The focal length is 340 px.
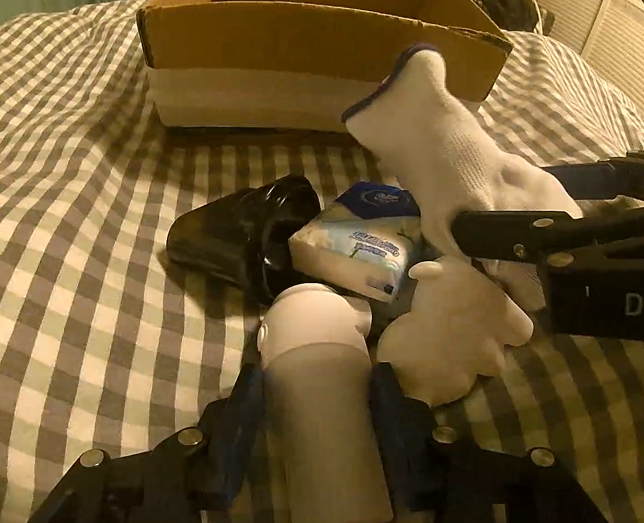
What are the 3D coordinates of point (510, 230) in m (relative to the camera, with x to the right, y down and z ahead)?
(0.056, -0.010, 0.089)

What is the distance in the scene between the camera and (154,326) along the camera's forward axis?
0.122 metres

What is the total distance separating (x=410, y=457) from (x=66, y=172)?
0.197m

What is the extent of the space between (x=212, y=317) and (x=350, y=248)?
66 mm

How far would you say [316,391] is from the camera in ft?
0.335

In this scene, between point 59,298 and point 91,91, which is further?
point 91,91

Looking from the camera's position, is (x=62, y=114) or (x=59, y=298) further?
(x=62, y=114)

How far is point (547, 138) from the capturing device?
0.187 m

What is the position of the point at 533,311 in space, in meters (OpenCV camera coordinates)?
(0.086, 0.019, 0.117)

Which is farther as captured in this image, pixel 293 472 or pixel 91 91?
pixel 91 91

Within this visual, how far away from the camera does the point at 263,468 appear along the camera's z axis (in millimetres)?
102

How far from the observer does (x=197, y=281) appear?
148 mm

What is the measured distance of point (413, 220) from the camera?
0.149 m

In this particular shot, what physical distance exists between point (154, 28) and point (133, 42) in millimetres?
182

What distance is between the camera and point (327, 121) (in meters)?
0.210

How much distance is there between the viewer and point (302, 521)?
78 millimetres

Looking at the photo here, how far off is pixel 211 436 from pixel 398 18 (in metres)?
0.201
